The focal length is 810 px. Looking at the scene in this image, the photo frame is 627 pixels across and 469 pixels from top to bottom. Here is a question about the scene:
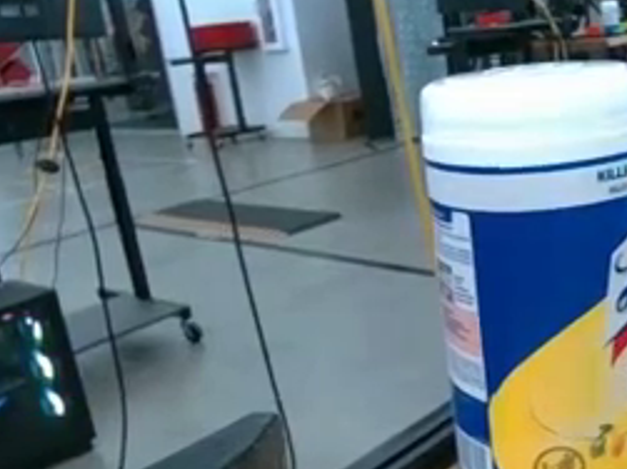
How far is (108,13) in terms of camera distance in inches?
91.51

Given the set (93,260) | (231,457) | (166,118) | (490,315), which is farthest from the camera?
(166,118)

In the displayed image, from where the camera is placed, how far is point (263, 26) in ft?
18.013

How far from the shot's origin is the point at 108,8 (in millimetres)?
2318

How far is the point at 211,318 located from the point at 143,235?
54.26 inches

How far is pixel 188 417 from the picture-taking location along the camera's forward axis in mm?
2130

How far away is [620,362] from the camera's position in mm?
329

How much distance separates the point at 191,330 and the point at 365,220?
1283 mm

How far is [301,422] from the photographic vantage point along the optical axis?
1989mm

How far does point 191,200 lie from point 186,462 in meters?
4.415

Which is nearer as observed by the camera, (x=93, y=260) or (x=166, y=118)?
(x=93, y=260)

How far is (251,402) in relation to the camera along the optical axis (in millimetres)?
2142

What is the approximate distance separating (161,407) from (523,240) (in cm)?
200.7

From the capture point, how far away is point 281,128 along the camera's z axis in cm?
567.4

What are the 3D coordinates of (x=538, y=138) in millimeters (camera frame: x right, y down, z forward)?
(85, -37, 300)

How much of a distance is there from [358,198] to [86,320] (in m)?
1.845

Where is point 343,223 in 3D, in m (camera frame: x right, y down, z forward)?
(0.146, -0.048, 3.714)

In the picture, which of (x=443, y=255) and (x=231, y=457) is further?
(x=443, y=255)

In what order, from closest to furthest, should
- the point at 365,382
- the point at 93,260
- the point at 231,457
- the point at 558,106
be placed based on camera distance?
the point at 231,457, the point at 558,106, the point at 365,382, the point at 93,260

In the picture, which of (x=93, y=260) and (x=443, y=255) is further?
(x=93, y=260)

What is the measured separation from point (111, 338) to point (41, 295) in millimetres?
443

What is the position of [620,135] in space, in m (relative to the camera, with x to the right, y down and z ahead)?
(0.118, -0.039, 0.300)

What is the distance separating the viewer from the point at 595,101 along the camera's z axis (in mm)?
297
